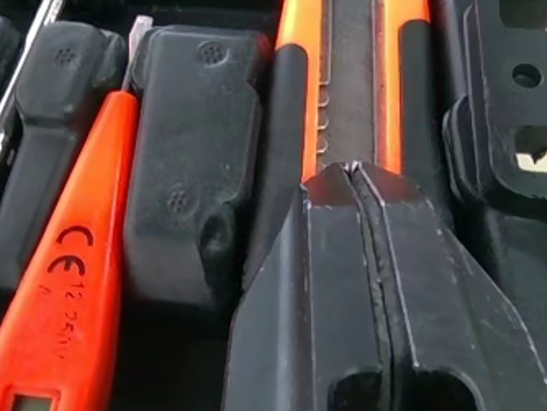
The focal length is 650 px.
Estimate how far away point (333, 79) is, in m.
0.108
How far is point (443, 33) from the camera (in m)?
0.111
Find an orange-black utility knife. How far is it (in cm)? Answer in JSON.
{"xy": [346, 36], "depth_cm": 11.2}
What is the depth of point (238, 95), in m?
0.105
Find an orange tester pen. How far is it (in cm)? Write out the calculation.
Position in the image: (63, 298)
Edge pixels: (7, 310), (117, 346)
Size in pixels = sqrt((117 - 7)**2 + (346 - 310)**2) = 116 px
Real size ~ 1.5 cm
Depth = focal length * real size / size in pixels = 650 * 1.5 / 116 = 8.4 cm
